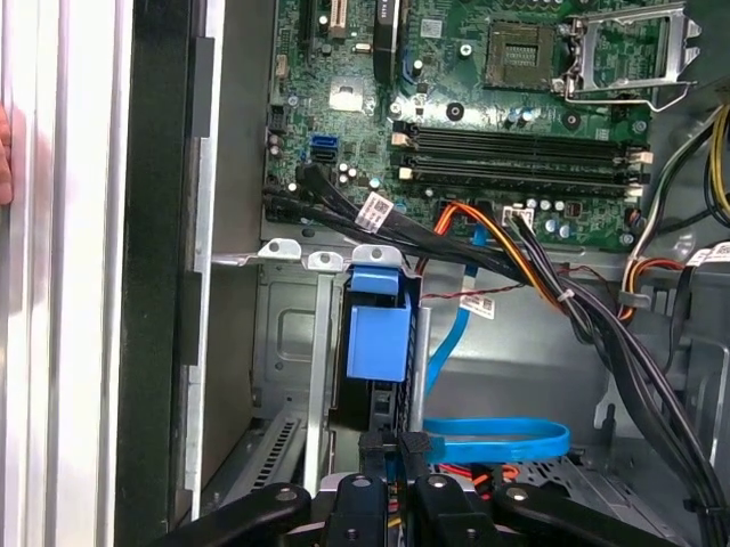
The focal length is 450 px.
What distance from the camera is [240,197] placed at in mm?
240

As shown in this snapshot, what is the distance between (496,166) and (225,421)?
0.726 ft

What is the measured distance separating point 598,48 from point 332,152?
0.181m

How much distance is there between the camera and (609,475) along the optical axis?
29.7 centimetres

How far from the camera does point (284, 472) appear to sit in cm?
23.6

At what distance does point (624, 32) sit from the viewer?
28.4 cm

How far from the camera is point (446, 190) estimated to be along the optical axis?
0.956 feet

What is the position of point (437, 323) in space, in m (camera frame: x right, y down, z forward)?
(0.053, 0.031, 0.319)

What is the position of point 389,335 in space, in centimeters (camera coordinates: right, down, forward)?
(1.0, 2.0, 16.1)

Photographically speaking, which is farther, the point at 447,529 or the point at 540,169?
the point at 540,169

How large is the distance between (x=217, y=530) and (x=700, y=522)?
0.206 metres

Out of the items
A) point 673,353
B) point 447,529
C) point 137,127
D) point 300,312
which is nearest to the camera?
point 447,529

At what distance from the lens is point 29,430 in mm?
336

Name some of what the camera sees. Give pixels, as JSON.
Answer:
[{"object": "blue data cable", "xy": [502, 438]}]

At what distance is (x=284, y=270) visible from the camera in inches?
12.41

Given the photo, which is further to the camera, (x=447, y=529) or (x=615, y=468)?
(x=615, y=468)

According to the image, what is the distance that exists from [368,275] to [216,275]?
0.054 m

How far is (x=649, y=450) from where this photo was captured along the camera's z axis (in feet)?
0.873
